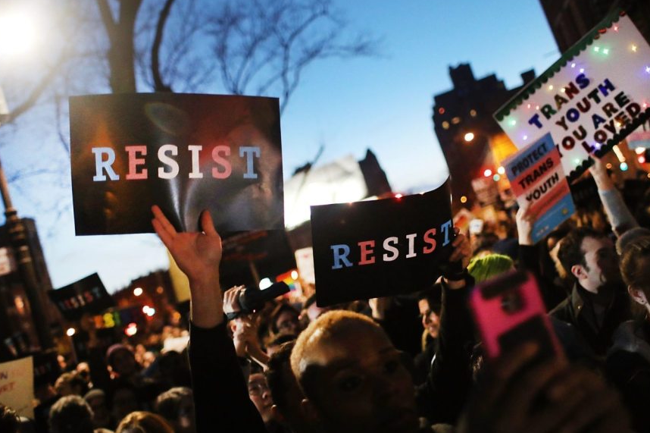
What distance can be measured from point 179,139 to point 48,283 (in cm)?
7970

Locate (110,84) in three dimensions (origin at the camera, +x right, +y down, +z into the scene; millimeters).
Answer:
(-4319, -2652, 12052)

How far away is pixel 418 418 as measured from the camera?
2.07 m

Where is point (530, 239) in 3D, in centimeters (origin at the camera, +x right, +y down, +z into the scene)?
(168, 19, 491)

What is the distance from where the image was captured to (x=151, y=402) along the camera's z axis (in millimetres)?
7288

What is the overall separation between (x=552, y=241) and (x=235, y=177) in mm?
4341

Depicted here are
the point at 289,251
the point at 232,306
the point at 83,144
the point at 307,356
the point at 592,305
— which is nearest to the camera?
the point at 307,356

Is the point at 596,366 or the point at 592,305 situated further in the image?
the point at 592,305

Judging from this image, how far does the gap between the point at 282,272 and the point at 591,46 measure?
629 cm

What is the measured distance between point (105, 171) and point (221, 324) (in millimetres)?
1123

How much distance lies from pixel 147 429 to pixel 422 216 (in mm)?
2368

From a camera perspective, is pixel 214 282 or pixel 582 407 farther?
pixel 214 282

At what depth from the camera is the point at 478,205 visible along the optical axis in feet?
131

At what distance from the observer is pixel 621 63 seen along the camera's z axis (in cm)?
552

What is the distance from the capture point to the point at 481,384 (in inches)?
44.2

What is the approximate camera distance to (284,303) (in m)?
6.71

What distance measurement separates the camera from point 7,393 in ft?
21.1

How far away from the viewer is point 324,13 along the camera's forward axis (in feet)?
55.6

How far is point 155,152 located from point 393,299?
11.4 ft

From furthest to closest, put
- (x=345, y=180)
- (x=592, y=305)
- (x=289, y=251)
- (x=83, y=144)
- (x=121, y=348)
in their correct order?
(x=345, y=180)
(x=289, y=251)
(x=121, y=348)
(x=592, y=305)
(x=83, y=144)

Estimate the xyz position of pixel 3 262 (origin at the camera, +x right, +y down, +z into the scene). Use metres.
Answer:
(-7.54, 1.08, 14.15)

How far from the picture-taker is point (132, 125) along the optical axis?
302 centimetres

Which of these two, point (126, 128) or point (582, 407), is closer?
point (582, 407)
